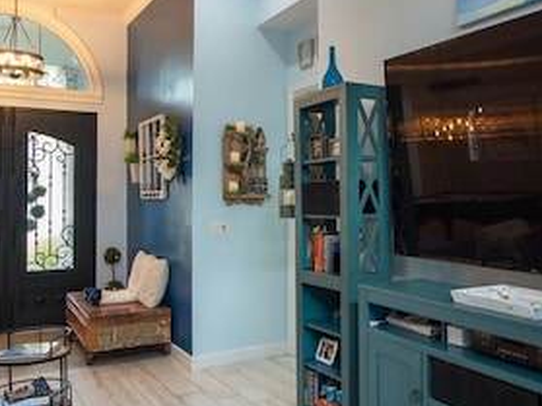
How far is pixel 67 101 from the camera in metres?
6.43

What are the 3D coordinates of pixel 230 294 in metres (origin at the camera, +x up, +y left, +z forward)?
(-0.73, 0.31, 4.75)

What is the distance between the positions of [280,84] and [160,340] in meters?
2.37

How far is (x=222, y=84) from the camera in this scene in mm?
4777

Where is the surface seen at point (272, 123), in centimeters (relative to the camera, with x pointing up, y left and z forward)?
(67, -3, 495)

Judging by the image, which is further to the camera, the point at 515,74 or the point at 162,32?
the point at 162,32

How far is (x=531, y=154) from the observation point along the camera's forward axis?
2.14 metres

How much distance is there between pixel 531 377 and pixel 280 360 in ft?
10.1

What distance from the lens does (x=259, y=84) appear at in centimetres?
491

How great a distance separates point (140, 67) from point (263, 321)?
2.95m

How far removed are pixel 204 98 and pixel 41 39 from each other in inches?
106

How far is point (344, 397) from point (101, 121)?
183 inches

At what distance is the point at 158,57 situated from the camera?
18.3 ft

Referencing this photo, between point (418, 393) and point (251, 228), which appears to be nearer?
point (418, 393)

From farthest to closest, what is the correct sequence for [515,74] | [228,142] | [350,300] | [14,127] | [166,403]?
[14,127] → [228,142] → [166,403] → [350,300] → [515,74]

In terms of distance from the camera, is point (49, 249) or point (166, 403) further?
point (49, 249)

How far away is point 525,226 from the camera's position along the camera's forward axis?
86.3 inches

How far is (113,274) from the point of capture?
654 cm

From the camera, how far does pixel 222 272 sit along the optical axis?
4.73 metres

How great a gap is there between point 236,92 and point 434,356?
10.2 feet

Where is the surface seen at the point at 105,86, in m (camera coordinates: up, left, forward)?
(1.27, 1.77, 6.58)

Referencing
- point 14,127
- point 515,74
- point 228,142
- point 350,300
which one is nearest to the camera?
point 515,74

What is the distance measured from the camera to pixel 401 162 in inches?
113
